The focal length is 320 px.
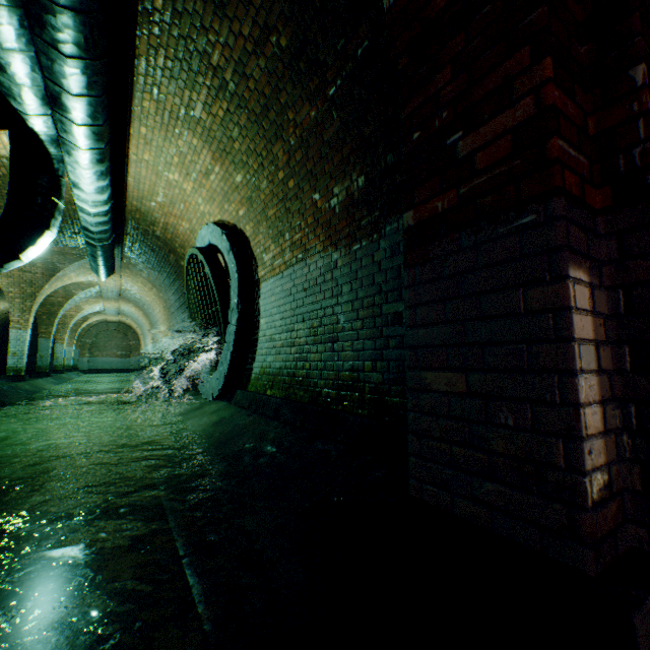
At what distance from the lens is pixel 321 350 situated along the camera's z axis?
3428 millimetres

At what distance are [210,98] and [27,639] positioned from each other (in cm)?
505

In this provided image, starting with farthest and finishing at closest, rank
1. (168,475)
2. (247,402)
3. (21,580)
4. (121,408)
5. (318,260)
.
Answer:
1. (121,408)
2. (247,402)
3. (318,260)
4. (168,475)
5. (21,580)

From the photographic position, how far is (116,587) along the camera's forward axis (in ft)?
5.50

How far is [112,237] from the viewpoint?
25.1 ft

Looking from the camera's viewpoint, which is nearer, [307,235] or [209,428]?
[307,235]

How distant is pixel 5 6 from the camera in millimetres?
2875

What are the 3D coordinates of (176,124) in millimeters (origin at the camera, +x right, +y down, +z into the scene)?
(-2207, -2975, 4820)

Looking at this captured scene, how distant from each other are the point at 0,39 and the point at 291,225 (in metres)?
3.24

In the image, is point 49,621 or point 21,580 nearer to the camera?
point 49,621

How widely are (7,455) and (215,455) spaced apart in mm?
2875

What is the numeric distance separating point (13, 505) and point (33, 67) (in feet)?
14.3

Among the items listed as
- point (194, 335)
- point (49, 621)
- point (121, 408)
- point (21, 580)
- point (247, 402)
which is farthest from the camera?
point (121, 408)

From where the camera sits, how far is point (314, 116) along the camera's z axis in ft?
10.8

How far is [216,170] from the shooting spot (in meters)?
5.18

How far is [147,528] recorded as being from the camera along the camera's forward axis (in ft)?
7.45

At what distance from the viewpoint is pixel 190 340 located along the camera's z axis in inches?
380

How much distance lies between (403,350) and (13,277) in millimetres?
14421

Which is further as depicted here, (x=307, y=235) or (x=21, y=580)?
(x=307, y=235)

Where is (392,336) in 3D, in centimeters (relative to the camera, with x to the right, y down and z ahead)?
(53, 9, 255)

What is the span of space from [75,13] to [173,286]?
9.28 metres

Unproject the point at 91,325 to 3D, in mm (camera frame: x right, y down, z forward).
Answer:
(-20059, 44, 27969)

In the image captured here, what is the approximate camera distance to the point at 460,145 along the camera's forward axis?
1317mm
